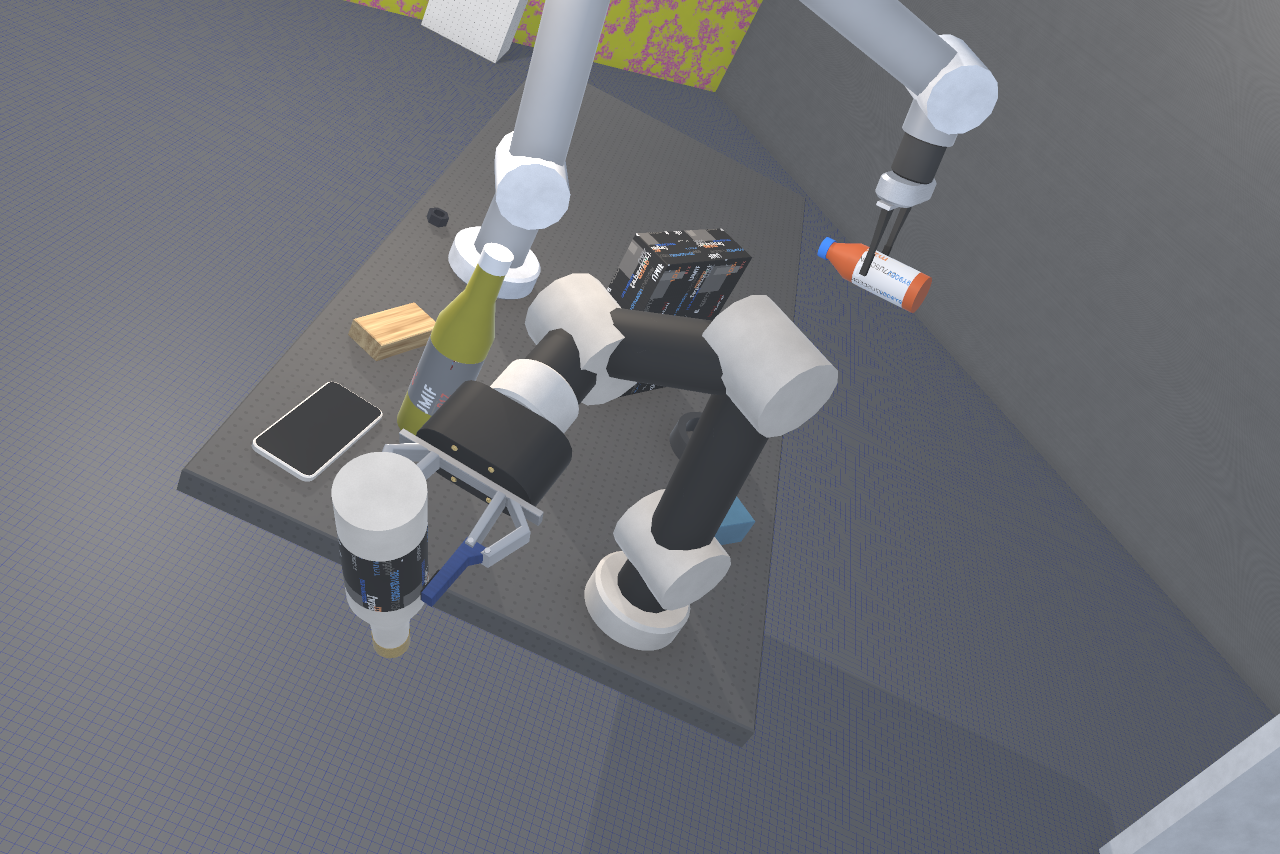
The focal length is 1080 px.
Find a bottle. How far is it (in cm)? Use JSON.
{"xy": [383, 543], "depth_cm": 68.8}
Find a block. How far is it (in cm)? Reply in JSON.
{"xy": [392, 331], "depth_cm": 121.2}
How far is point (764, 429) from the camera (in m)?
0.855
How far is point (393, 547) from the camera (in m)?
0.696
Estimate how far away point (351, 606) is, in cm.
78.3
